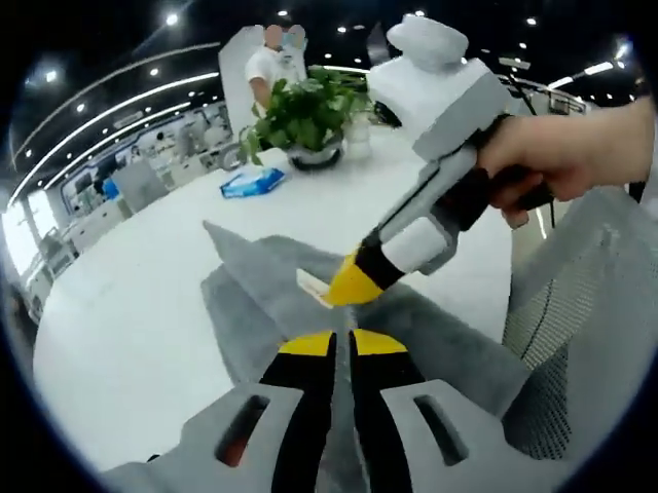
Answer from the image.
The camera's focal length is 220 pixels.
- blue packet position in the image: 252,183
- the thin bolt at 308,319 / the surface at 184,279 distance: Thin bolt not found
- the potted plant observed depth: 487 mm
